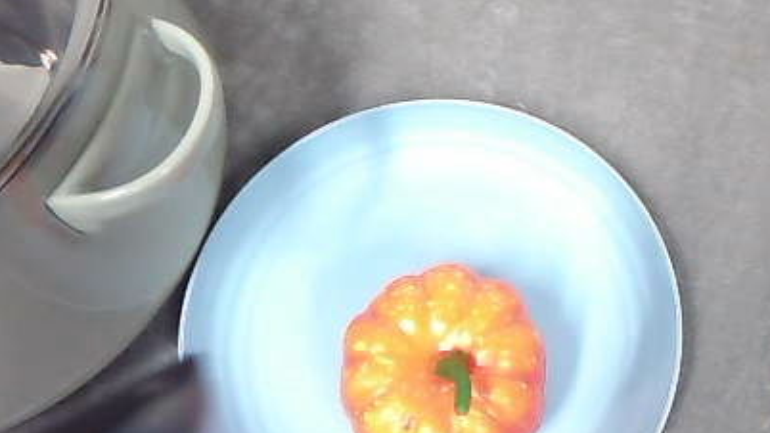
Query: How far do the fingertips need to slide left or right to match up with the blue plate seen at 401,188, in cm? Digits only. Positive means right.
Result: -4.4
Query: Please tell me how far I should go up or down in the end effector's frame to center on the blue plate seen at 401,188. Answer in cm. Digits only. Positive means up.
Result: -6.1
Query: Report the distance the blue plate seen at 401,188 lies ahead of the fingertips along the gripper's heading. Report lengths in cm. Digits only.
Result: 25.4
